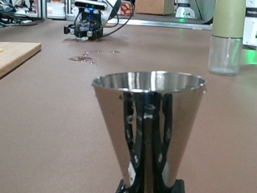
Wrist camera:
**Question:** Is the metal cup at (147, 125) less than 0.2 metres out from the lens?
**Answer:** Yep

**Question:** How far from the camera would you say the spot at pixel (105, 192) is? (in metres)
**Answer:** Roughly 0.251 metres.

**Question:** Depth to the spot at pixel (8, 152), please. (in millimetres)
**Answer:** Close to 313 millimetres.

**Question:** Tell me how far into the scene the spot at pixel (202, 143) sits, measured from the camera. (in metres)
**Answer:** 0.334 metres from the camera.

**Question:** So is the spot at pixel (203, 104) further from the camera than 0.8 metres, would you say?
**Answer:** Nope

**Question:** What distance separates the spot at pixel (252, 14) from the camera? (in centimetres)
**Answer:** It's about 109.3 centimetres away.

